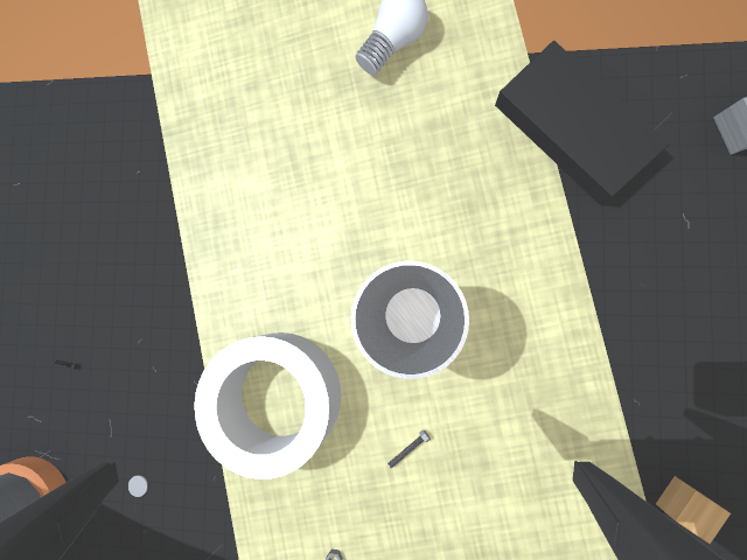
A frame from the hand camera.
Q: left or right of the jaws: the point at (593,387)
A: From what I can see, right.
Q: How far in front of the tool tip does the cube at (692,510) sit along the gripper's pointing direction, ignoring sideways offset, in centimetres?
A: Around 18.1 centimetres to go.
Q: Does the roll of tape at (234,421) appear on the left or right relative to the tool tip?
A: Left for the roll of tape at (234,421).
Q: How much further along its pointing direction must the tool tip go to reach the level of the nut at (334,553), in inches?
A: I'd say 8.2 inches.
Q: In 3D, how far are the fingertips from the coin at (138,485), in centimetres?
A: 39.9 centimetres away.
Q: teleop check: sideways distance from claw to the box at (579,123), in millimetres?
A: Close to 173 millimetres right.
